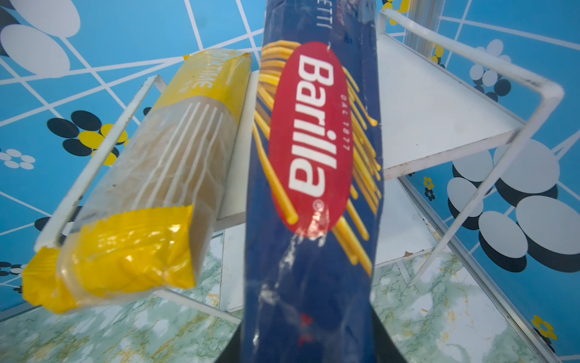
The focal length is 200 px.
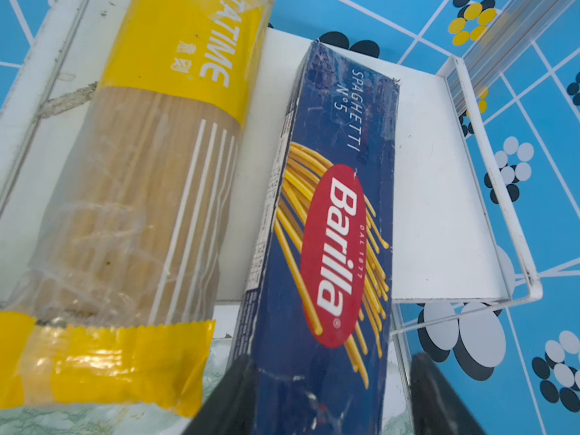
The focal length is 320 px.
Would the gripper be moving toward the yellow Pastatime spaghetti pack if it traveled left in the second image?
yes
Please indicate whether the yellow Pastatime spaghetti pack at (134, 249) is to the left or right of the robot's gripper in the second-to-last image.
left
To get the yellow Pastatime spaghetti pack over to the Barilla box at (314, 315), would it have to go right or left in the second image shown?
right
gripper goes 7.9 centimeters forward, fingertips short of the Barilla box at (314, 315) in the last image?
no
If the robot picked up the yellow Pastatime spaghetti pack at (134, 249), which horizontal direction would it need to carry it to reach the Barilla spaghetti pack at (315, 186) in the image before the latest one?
right
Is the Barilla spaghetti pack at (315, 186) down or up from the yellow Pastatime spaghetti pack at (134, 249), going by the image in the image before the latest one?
up
